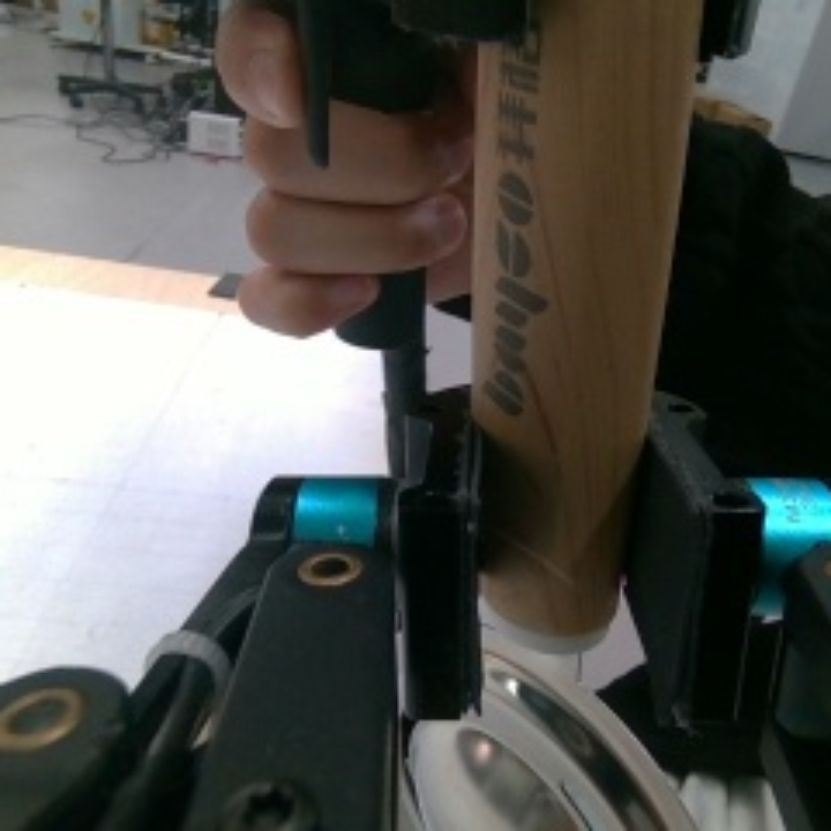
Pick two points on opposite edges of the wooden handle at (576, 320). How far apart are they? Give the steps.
True size ~ 2.1 cm
Edge pixels: (477, 312), (660, 328)
Size in the image = sqrt((660 - 477)**2 + (328 - 312)**2) = 184 px
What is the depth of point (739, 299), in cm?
29.7
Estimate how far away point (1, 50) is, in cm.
403.1
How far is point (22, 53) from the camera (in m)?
4.072
